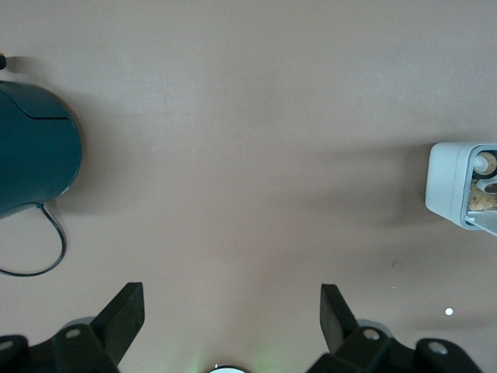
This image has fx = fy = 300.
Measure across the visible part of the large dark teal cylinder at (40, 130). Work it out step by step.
Actual size ≈ 20.7 cm
Opposite edges: (40, 88), (40, 202)
Apparent size = 202 - 88 = 114 px
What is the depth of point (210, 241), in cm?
64.3
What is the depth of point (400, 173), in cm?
61.9
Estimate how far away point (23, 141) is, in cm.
42.8
